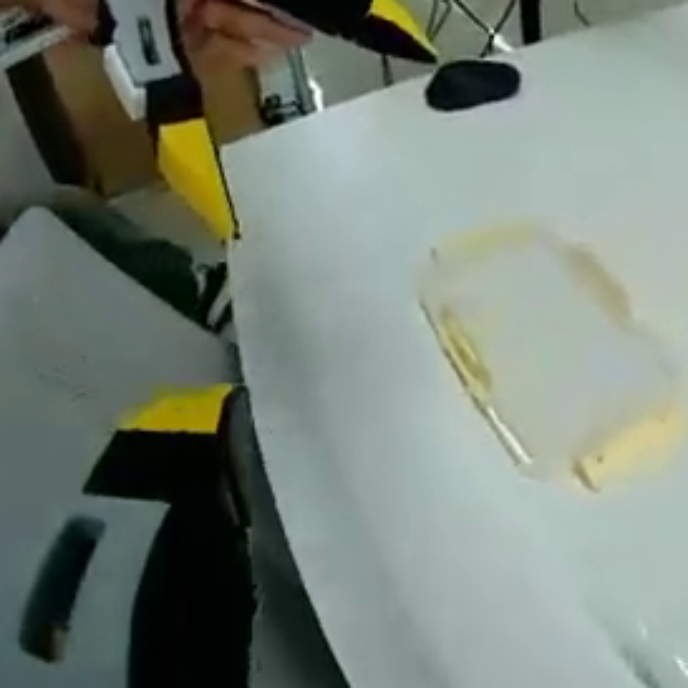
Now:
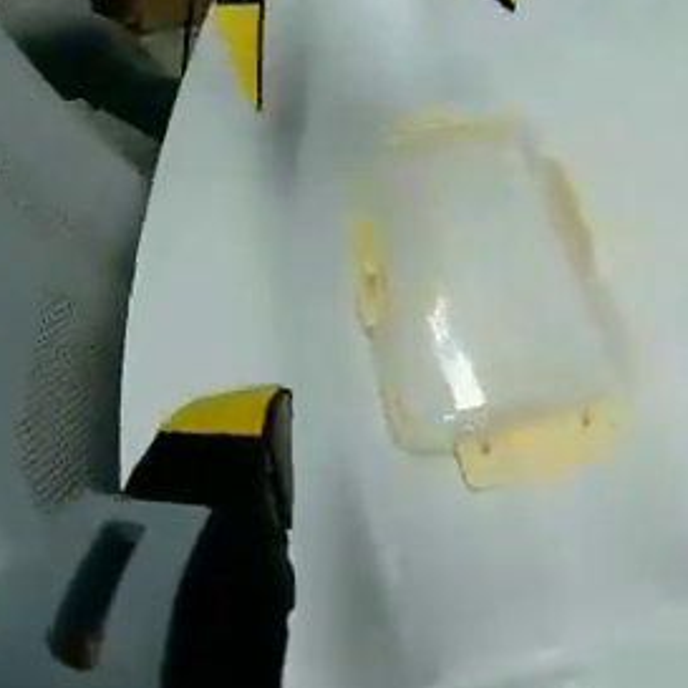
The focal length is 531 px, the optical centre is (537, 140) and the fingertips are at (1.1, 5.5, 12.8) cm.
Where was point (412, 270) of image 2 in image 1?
[494, 355]
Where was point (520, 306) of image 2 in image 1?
[588, 356]
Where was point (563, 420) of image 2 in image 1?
[647, 423]
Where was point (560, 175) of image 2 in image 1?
[585, 255]
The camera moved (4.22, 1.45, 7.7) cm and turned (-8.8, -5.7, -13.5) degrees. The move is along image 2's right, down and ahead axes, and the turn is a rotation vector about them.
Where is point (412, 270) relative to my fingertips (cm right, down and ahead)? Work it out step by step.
Match in image 1: (494, 355)
Lens distortion: small
Corrected for the turn = (494, 355) rotated by (8.8, 5.7, 13.5) degrees = (510, 256)
Parallax in x = 510 - 412 = 98 px
Pixels from centre = 510 - 537 = -27 px
Depth = (focal length · move right - pixels from centre · move ahead) / parallax = (531 · 4.22 - (-27) · 7.7) / 98 = (2240.82 - (-207.9)) / 98 = 2448.72 / 98 = 25.0 cm
Right of the camera ≈ -6.1 cm
Down from the camera ≈ 6.4 cm
Offset = (right, down, depth) - fingertips = (-6.1, 6.4, 25.0) - (1.1, 5.5, 12.8) = (-7.2, 0.9, 12.2) cm
If I closed now, would that point be between the fingertips? no
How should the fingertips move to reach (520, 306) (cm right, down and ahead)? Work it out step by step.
Match in image 1: (588, 356)
Lens distortion: noticeable, but triangulation still works here
Corrected for the turn = (588, 356) rotated by (8.8, 5.7, 13.5) degrees = (597, 280)
Parallax in x = 597 - 520 = 77 px
Pixels from centre = 597 - 537 = 60 px
Depth = (focal length · move right - pixels from centre · move ahead) / parallax = (531 · 4.22 - 60 · 7.7) / 77 = (2240.82 - 462) / 77 = 1778.82 / 77 = 23.1 cm
Right of the camera ≈ -0.8 cm
Down from the camera ≈ 7.5 cm
Offset = (right, down, depth) - fingertips = (-0.8, 7.5, 23.1) - (1.1, 5.5, 12.8) = (-1.9, 2.0, 10.3) cm
If I closed now, would that point be between the fingertips? no
